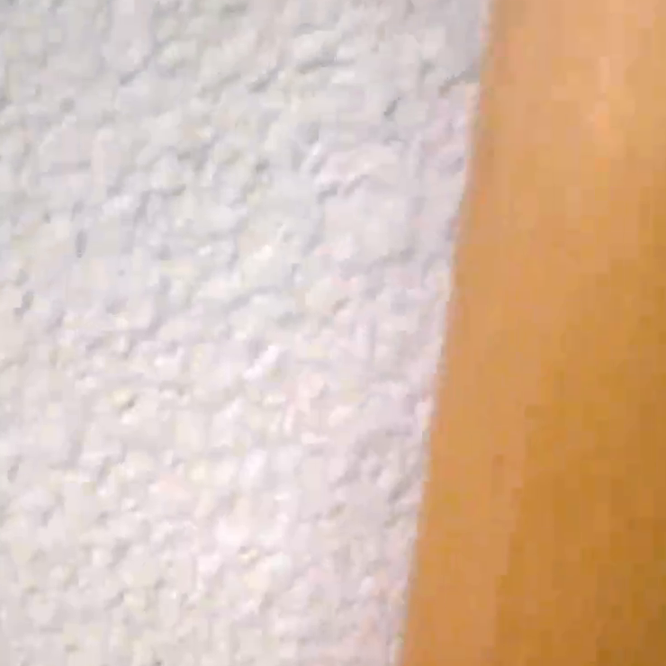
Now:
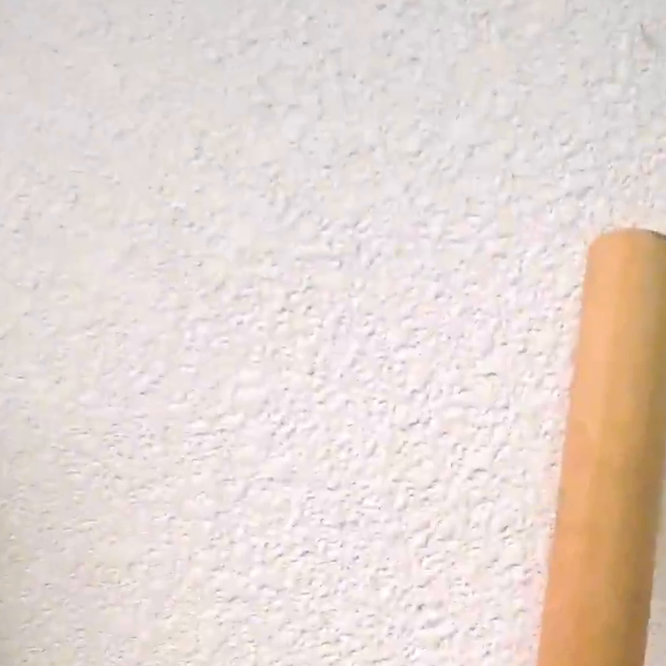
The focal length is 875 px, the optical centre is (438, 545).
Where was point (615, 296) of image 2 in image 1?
out of view
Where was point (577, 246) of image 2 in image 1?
out of view
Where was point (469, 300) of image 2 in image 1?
out of view
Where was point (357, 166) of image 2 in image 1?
out of view
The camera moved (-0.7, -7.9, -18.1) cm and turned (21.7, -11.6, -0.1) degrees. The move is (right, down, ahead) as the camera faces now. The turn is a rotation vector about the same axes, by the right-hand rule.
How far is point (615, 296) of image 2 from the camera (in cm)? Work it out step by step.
Match in image 1: out of view, so can't triangulate
Depth ≈ 25.8 cm
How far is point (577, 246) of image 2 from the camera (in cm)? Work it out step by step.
Match in image 1: out of view, so can't triangulate
Depth ≈ 28.9 cm
